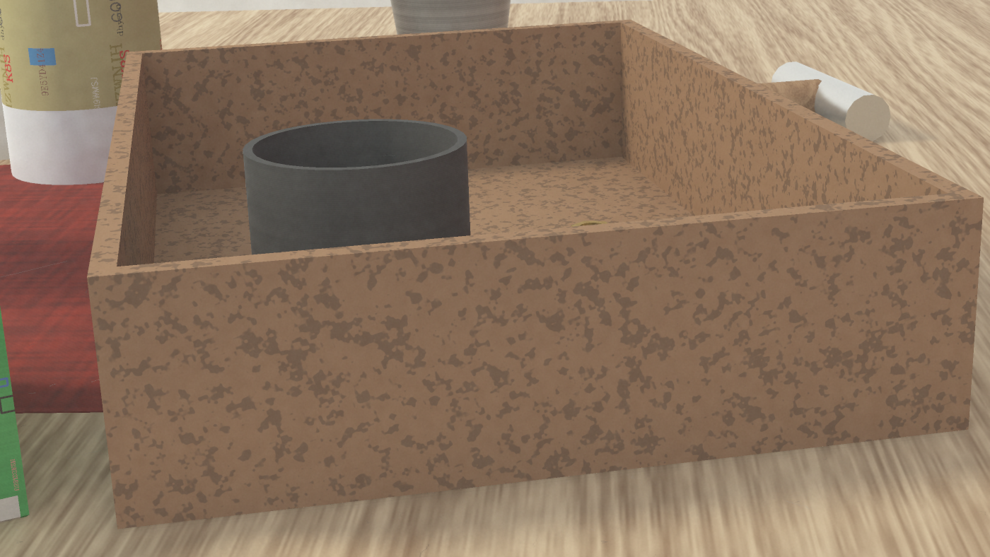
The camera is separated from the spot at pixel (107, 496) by 45.9 cm.
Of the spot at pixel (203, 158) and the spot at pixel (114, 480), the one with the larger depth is the spot at pixel (203, 158).
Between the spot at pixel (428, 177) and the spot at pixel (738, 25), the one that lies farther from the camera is the spot at pixel (738, 25).
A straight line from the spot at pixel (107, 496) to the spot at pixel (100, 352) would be 5.9 cm long.
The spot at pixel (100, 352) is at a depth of 42.1 cm.
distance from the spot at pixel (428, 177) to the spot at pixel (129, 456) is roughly 12.6 cm
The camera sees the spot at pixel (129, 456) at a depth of 43.1 cm.
